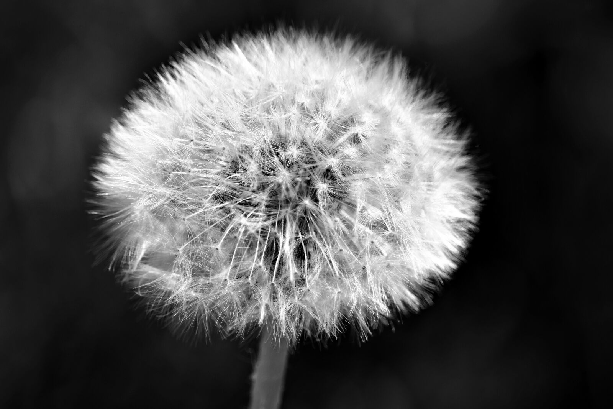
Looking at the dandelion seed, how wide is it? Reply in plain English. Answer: Looks like 4.5 cm.
